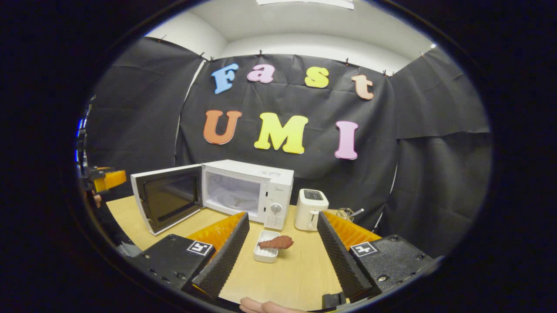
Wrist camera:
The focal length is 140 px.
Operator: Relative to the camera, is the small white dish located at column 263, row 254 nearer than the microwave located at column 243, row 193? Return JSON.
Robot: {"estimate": true}
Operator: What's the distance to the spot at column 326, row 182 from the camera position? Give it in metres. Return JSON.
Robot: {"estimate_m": 0.928}
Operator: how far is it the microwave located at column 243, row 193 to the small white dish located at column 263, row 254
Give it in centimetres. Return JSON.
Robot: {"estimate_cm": 51.4}
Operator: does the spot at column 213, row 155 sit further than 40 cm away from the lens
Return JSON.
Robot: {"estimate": true}
